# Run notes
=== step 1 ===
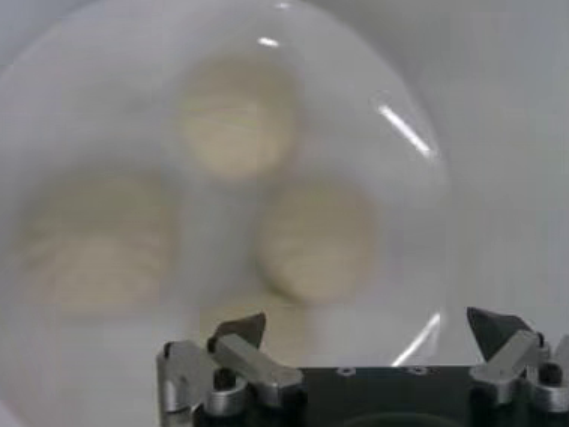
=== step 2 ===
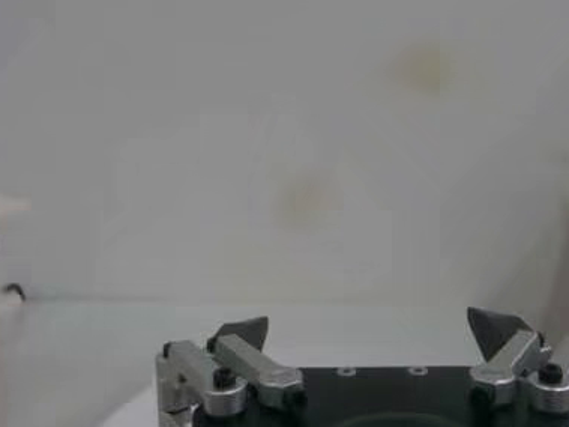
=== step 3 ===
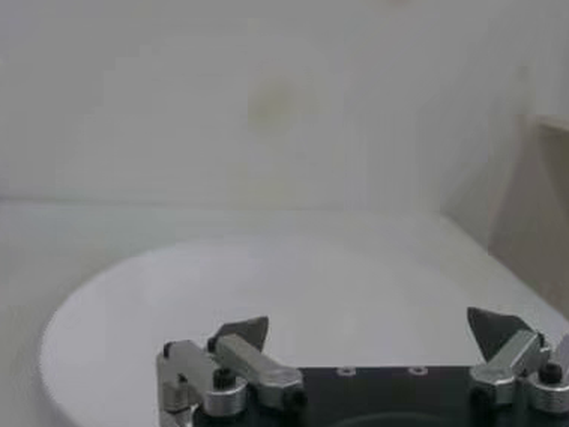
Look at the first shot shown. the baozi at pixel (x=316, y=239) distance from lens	34.0 cm
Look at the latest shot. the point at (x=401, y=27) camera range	67.1 cm
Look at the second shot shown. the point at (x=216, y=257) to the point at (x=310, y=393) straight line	53.8 cm
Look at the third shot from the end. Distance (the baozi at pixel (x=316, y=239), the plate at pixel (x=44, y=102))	17.9 cm
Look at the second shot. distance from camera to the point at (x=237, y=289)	68.9 cm
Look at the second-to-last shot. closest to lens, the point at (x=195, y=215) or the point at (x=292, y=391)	The point at (x=292, y=391)
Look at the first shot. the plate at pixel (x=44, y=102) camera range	28.2 cm
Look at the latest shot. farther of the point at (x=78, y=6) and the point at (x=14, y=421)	The point at (x=78, y=6)
